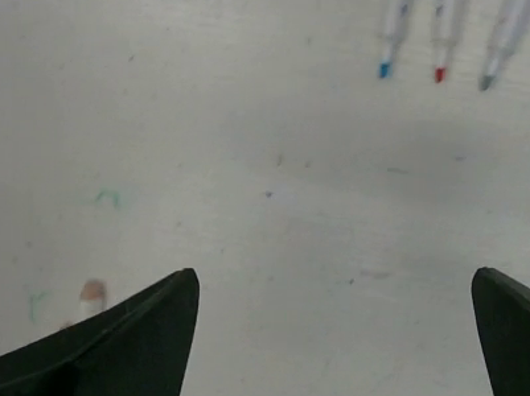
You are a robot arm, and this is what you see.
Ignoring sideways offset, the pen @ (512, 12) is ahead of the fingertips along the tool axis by 142 millimetres.
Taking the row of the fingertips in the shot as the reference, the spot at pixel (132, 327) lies below it.
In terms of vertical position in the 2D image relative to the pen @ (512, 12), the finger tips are further down.
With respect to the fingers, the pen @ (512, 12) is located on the right.
